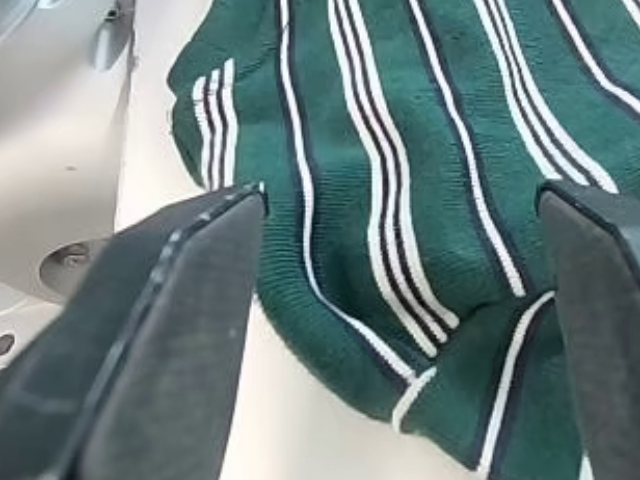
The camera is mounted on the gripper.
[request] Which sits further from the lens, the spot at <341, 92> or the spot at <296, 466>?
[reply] the spot at <341, 92>
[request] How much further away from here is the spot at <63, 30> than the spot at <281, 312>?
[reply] 5.7 cm
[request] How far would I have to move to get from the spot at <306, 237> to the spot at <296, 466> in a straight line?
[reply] 4.3 cm
